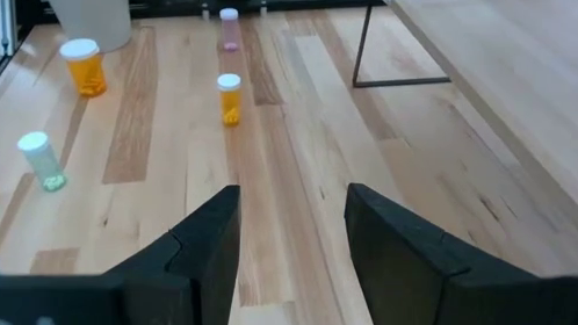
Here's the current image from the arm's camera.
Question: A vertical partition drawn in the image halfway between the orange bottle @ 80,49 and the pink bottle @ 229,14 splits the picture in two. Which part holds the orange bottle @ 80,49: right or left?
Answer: left

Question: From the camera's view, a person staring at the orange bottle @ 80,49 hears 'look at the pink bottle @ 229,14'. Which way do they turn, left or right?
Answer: right

